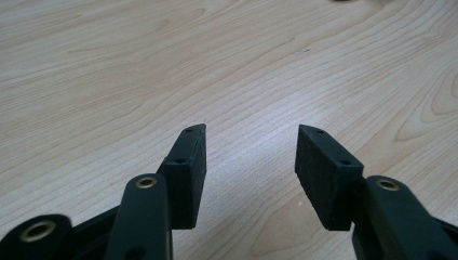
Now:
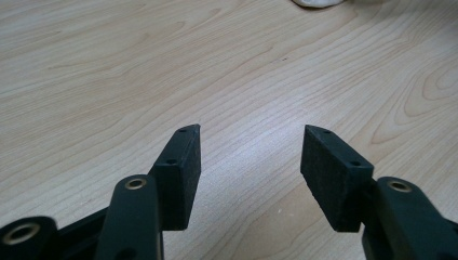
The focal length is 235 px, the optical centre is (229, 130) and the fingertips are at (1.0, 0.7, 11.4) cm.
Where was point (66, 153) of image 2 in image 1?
[87, 136]
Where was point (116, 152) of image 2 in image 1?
[136, 137]
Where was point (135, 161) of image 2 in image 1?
[155, 148]
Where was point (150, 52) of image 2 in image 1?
[170, 39]
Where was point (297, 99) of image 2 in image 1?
[319, 92]
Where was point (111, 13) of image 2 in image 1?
out of view
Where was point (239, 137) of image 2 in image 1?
[259, 128]
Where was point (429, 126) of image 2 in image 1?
out of view
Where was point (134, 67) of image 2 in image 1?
[154, 53]
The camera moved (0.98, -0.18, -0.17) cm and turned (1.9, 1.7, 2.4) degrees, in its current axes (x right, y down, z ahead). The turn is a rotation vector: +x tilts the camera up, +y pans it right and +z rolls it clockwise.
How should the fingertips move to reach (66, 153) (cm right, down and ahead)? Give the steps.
In image 1: (87, 136)
Lens distortion: small
Corrected for the turn = (87, 136) rotated by (-1.9, -1.7, -2.4) degrees = (78, 150)
Disparity in x = 78 - 66 = 12 px
Pixels from centre = 78 - 229 = -151 px
Depth = (focal length × move right - pixels from centre × move ahead) / disparity = (235 × 0.98 - (-151) × (-0.17)) / 12 = (230.3 - 25.67) / 12 = 204.63 / 12 = 17.1 cm
Right of the camera = (x - centre x) × depth / focal length = (66 - 229) × 17.1 / 235 = -11.9 cm
Down from the camera = (y - centre y) × depth / focal length = (153 - 130) × 17.1 / 235 = 1.7 cm
Offset = (right, down, depth) - fingertips = (-11.9, 1.7, 17.1) - (1.0, 0.7, 11.4) = (-12.9, 1.0, 5.7) cm
Between the fingers? no
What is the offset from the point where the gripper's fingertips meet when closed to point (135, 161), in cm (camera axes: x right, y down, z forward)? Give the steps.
In image 1: (155, 148)
Lens distortion: small
Corrected for the turn = (155, 148) rotated by (-1.9, -1.7, -2.4) degrees = (148, 159)
Disparity in x = 148 - 135 = 13 px
Pixels from centre = 148 - 229 = -81 px
Depth = (focal length × move right - pixels from centre × move ahead) / disparity = (235 × 0.98 - (-81) × (-0.17)) / 13 = (230.3 - 13.77) / 13 = 216.53 / 13 = 16.7 cm
Right of the camera = (x - centre x) × depth / focal length = (135 - 229) × 16.7 / 235 = -6.7 cm
Down from the camera = (y - centre y) × depth / focal length = (161 - 130) × 16.7 / 235 = 2.2 cm
Offset = (right, down, depth) - fingertips = (-6.7, 2.2, 16.7) - (1.0, 0.7, 11.4) = (-7.7, 1.5, 5.3) cm
Between the fingers? no
